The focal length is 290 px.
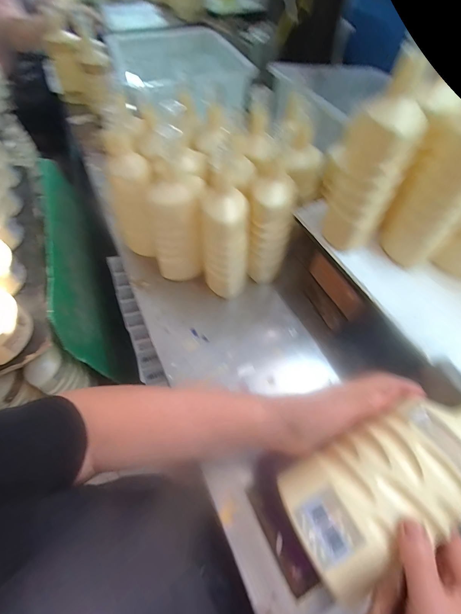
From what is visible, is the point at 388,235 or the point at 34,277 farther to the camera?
the point at 34,277

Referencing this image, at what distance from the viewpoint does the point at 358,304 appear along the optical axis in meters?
0.424

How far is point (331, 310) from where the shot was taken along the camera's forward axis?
475 mm

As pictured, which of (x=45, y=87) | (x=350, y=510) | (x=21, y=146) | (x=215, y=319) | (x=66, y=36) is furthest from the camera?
(x=45, y=87)

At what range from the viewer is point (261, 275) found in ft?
1.786

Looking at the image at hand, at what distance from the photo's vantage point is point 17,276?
0.527 m

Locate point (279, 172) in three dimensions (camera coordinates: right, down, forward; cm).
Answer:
(7.5, -20.6, 45.2)

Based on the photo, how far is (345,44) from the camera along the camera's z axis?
2.444 ft

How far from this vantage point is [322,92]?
0.836m

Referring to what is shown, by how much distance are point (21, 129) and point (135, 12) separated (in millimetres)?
563

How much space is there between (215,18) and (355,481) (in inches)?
59.05

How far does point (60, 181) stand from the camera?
0.813 metres

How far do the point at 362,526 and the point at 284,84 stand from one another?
37.65 inches

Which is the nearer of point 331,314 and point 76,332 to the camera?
point 331,314

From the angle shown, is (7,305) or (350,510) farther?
(7,305)

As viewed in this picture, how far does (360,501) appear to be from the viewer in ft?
0.830

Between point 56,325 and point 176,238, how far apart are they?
0.258m

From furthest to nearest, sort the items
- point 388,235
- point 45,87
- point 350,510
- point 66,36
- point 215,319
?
point 45,87, point 66,36, point 215,319, point 388,235, point 350,510

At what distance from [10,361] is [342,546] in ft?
1.641

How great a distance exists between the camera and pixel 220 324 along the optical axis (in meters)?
0.521

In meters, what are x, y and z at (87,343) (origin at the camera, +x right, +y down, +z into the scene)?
(-0.288, 0.075, 0.590)

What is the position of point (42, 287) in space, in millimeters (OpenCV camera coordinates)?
(-352, -36, 547)

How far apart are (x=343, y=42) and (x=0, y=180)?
2.850ft
